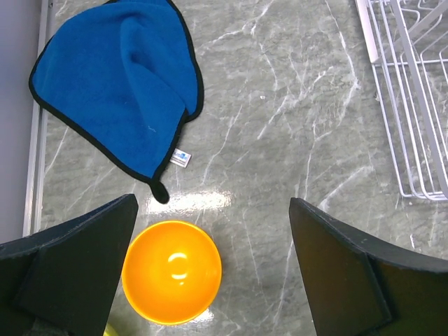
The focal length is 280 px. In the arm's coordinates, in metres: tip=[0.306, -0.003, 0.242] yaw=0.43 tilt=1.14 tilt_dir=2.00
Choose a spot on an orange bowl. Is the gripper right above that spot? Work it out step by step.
Orange bowl: pixel (171, 273)
Where the gripper would land: (219, 226)
Offset right in the image: about -0.058 m
Offset up in the image: about -0.059 m
Image right, in the arm's axes = (cos(yaw), sin(yaw)) = (cos(0.43), sin(0.43)) = (0.909, 0.417)
Image up, in the arm's axes = (-sin(yaw), cos(yaw)) = (-0.417, 0.909)
Move = offset right * image right + offset up * image up = -0.058 * (0.909, 0.417) + (-0.059) * (-0.417, 0.909) = (-0.028, -0.078) m
Target = tip + move = (0.306, -0.003) + (-0.028, -0.078) = (0.278, -0.081) m
Distance to move = sqrt((-0.028)^2 + (-0.078)^2) = 0.083 m
Lined up (within 0.02 m)? 0.083 >= 0.02, so no
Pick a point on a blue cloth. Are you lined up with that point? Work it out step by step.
Blue cloth: pixel (117, 73)
Where the gripper would land: (219, 226)
Offset right in the image: about -0.160 m
Offset up in the image: about 0.225 m
Image right, in the arm's axes = (cos(yaw), sin(yaw)) = (cos(0.43), sin(0.43)) = (0.909, 0.417)
Image up, in the arm's axes = (-sin(yaw), cos(yaw)) = (-0.417, 0.909)
Move = offset right * image right + offset up * image up = -0.160 * (0.909, 0.417) + 0.225 * (-0.417, 0.909) = (-0.239, 0.138) m
Target = tip + move = (0.306, -0.003) + (-0.239, 0.138) = (0.067, 0.135) m
Distance to move = sqrt((-0.239)^2 + 0.138^2) = 0.276 m
Lined up (within 0.02 m)? 0.276 >= 0.02, so no
